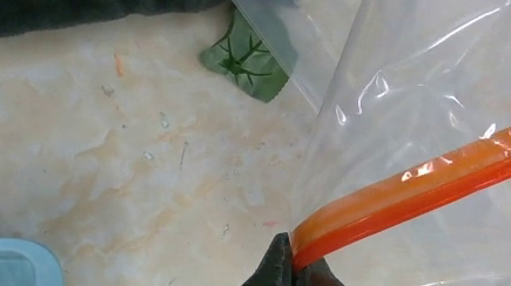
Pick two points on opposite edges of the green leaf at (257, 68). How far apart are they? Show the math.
Physical size ≈ 5.2 cm
Edge pixels: (221, 39), (281, 87)
Apparent size = sqrt((281 - 221)^2 + (87 - 39)^2) = 77 px
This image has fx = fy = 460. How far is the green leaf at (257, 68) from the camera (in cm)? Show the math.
Depth = focal length * physical size / apparent size = 460 * 5.2 / 77 = 31.1 cm
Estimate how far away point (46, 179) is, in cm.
26.4
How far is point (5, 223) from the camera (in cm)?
25.4
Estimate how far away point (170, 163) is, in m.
0.29
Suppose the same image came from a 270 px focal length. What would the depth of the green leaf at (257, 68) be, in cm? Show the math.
Depth = focal length * physical size / apparent size = 270 * 5.2 / 77 = 18.2 cm
